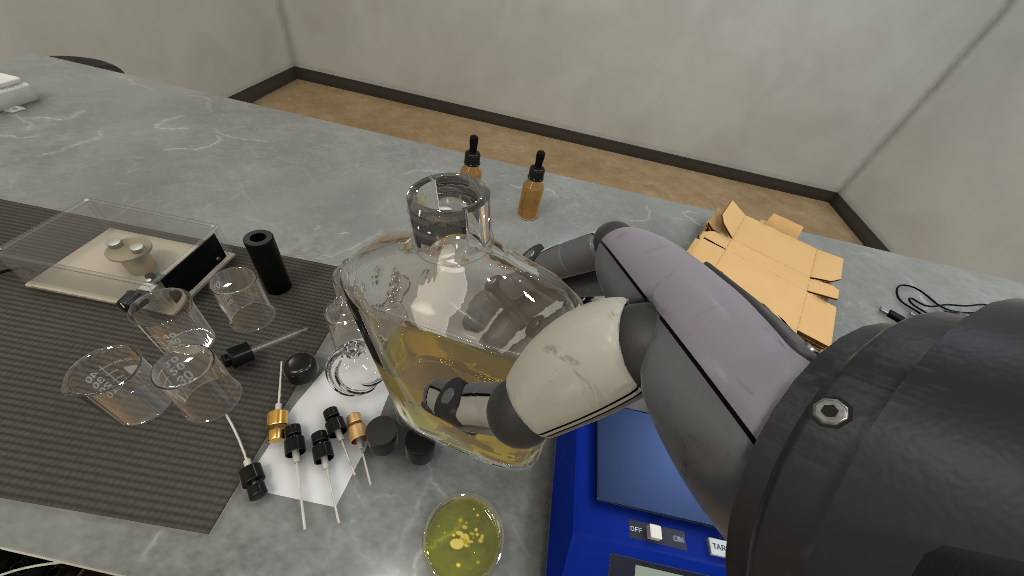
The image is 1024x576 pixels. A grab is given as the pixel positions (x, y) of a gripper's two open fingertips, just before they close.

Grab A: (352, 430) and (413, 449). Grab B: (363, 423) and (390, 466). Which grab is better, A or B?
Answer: B

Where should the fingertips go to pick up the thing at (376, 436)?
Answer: [[382, 409], [383, 474]]

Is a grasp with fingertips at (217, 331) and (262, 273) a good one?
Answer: No

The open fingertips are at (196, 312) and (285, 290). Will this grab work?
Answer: No

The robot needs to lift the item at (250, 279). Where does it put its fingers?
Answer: [[206, 292], [280, 309]]

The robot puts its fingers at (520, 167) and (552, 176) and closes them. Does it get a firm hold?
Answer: Yes

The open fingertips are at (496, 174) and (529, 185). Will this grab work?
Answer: No

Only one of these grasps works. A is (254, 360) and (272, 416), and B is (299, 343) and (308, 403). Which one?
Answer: B

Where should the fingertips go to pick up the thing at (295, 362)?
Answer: [[273, 385], [329, 360]]

